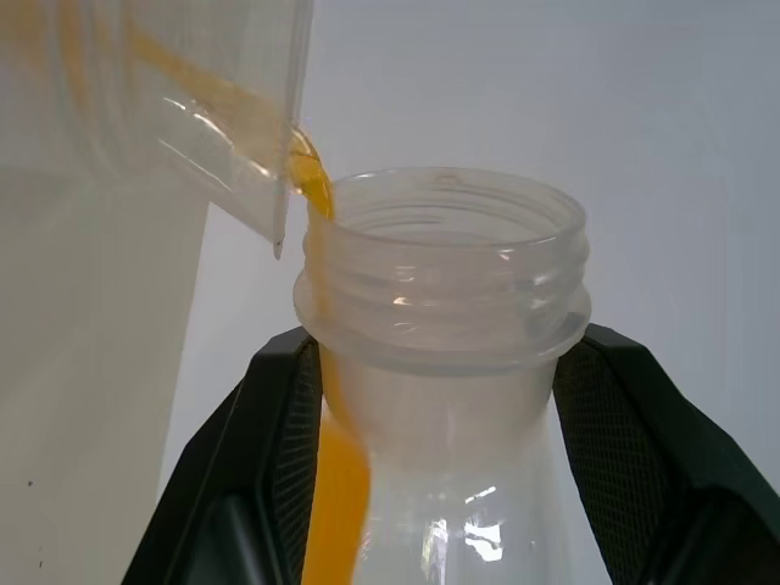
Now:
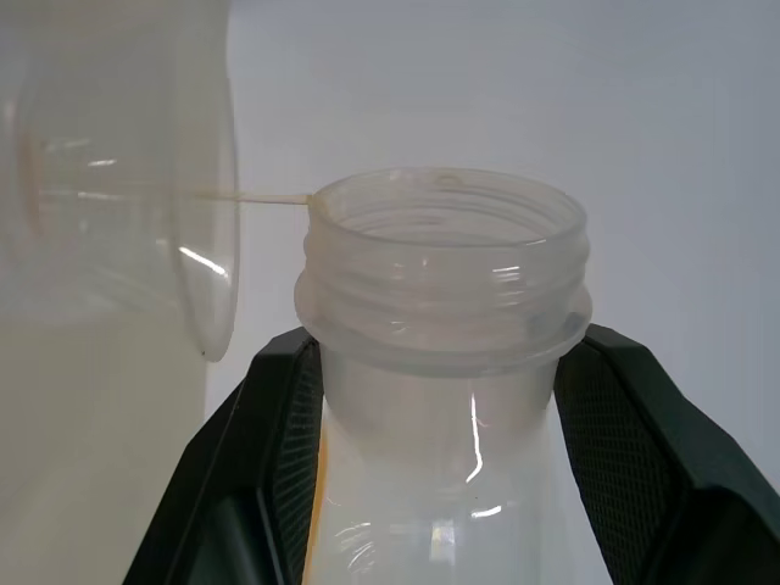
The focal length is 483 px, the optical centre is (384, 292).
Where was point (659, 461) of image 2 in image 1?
on the gripper
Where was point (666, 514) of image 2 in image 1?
on the gripper
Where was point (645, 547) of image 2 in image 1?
on the gripper
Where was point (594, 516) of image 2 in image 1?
on the gripper
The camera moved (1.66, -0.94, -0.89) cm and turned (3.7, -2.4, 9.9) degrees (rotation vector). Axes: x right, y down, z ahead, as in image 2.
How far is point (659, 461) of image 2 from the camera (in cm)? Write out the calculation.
In image 1: it moves with the camera, so can't triangulate
Depth by eye ≈ 6.0 cm
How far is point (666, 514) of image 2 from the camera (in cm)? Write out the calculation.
In image 1: it moves with the camera, so can't triangulate
Depth by eye ≈ 6.0 cm
